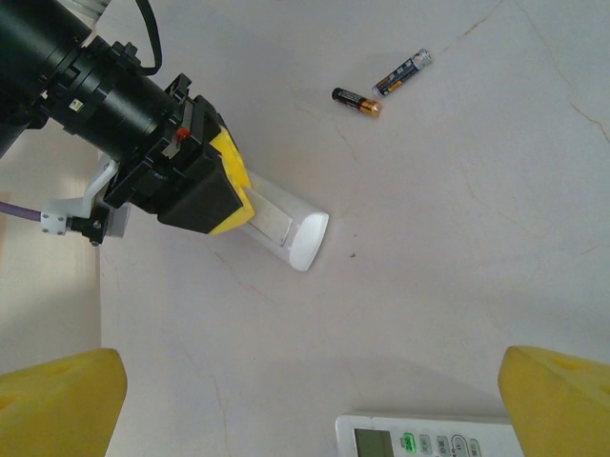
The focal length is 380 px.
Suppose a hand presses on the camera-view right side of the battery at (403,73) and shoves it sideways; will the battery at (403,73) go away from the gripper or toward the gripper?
toward the gripper
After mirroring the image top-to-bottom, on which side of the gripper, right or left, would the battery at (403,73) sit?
right
